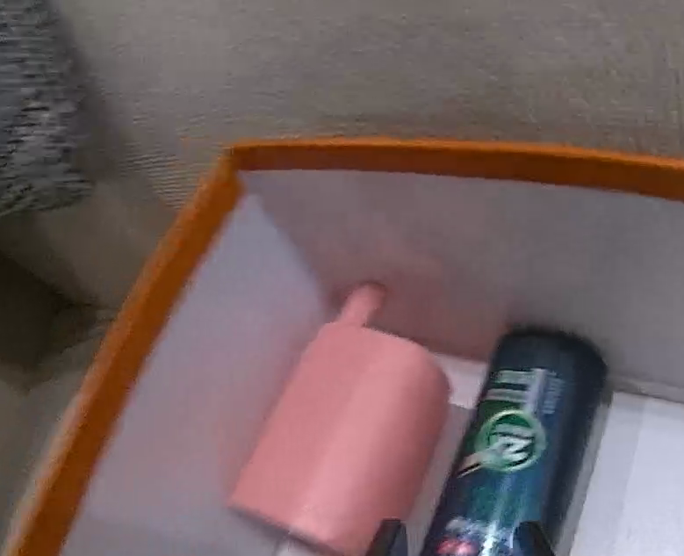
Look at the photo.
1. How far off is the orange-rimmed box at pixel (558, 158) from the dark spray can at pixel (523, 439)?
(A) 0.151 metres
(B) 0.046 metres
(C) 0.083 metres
(C) 0.083 metres
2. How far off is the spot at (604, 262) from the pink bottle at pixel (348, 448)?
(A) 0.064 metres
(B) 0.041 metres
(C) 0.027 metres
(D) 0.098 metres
(D) 0.098 metres
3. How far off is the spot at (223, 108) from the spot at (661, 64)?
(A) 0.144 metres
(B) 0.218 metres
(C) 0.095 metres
(A) 0.144 metres
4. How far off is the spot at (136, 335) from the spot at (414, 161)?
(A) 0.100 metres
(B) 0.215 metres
(A) 0.100 metres
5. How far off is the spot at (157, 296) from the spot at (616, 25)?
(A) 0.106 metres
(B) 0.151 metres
(B) 0.151 metres
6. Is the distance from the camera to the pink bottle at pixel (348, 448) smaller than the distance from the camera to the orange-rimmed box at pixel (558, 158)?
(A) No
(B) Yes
(A) No
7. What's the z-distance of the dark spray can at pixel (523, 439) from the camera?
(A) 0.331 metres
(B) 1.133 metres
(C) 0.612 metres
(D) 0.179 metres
(D) 0.179 metres
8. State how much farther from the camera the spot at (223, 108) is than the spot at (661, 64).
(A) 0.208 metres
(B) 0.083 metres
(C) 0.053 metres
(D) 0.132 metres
(B) 0.083 metres
